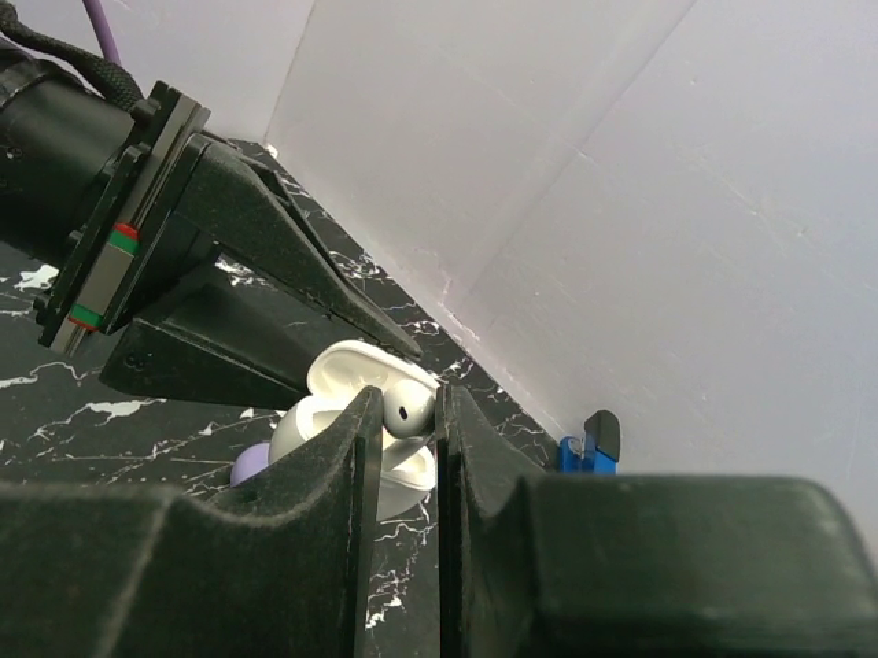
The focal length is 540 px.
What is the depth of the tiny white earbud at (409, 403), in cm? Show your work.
Actual span ≈ 1.6 cm
Edge pixels: (409, 380), (409, 436)
Span in pixels = 436 − 380 = 56 px
Distance from the camera = focal length × actual span / span in pixels = 540 × 1.6 / 56 = 15.4 cm
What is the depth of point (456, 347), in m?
0.60
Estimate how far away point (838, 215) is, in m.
0.43
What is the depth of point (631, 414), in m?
0.55
